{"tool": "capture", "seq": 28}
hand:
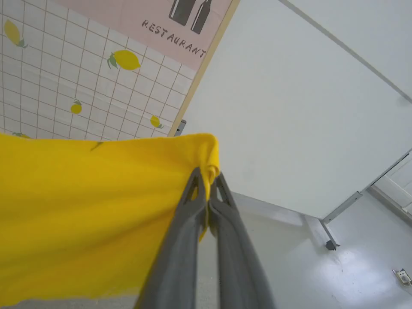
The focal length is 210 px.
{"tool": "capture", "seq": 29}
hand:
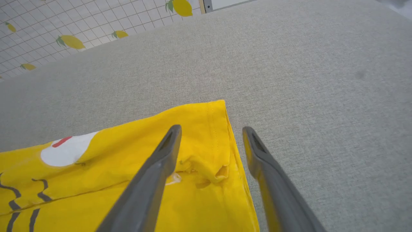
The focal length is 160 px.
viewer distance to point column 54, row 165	165 millimetres.
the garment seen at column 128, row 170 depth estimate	158 millimetres.
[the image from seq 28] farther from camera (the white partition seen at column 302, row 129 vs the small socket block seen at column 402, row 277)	The small socket block.
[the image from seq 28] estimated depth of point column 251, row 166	1084 millimetres.
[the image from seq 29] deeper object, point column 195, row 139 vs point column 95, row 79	Point column 95, row 79.
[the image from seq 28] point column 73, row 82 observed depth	591 millimetres.
